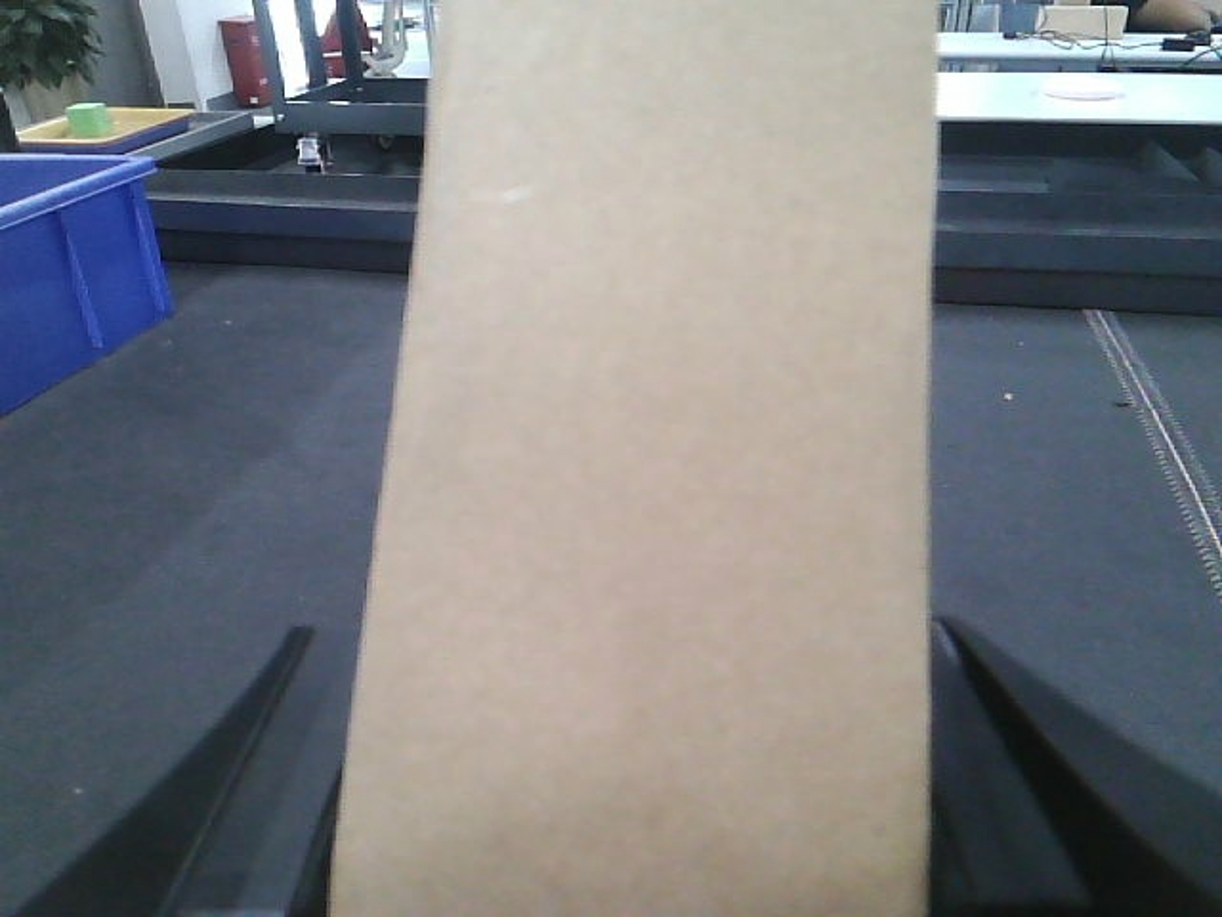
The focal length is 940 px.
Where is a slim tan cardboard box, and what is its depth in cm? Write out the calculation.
Pixel: (650, 438)
Edge pixels: (385, 455), (926, 461)
Size in the image = sqrt((926 - 385)**2 + (461 - 455)**2) = 541 px
True size ~ 4.9 cm
Distance from the camera = focal length * true size / size in the image = 940 * 4.9 / 541 = 8.5 cm
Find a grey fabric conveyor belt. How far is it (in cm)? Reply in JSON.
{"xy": [170, 553], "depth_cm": 67.6}
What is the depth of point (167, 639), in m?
0.596
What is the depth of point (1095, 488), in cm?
69.3
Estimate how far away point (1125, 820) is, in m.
0.069
